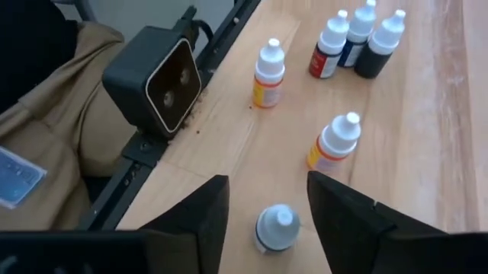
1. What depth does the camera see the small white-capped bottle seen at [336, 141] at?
Looks like 12.1cm.
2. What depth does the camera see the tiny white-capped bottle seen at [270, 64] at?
Looks like 14.2cm.
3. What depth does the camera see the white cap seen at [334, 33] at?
Looks like 15.8cm.
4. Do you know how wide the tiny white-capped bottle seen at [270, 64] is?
Something like 1.8cm.
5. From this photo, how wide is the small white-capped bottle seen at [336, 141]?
About 1.7cm.
